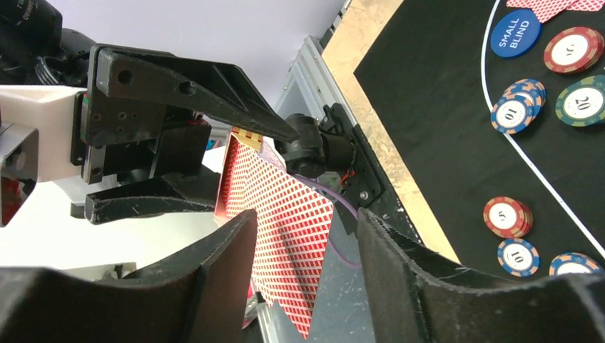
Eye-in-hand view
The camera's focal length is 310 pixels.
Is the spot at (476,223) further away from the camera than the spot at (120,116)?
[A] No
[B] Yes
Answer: B
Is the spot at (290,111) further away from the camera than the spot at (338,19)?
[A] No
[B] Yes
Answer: B
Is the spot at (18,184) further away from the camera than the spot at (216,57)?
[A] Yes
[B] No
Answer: B
